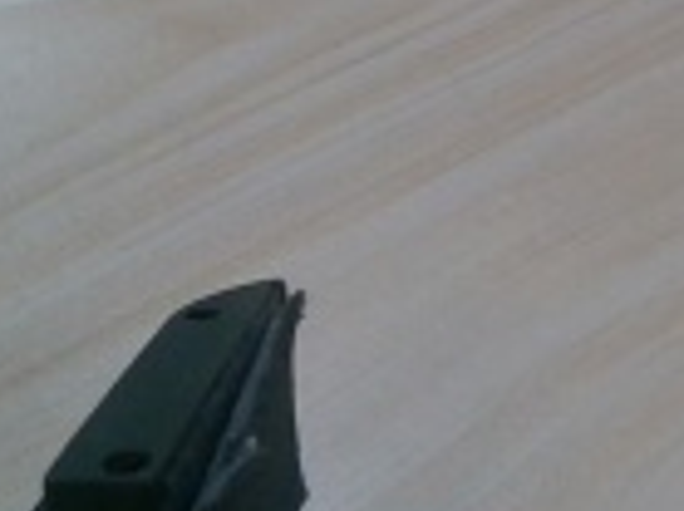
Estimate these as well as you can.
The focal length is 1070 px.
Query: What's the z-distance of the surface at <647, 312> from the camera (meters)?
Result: roughly 0.197 m
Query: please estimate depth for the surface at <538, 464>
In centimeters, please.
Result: roughly 17.3 cm
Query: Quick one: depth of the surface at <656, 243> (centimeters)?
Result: roughly 20.8 cm
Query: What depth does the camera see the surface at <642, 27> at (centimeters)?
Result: roughly 25.0 cm
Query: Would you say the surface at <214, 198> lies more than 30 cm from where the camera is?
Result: nope
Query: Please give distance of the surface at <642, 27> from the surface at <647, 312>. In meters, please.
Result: roughly 0.085 m
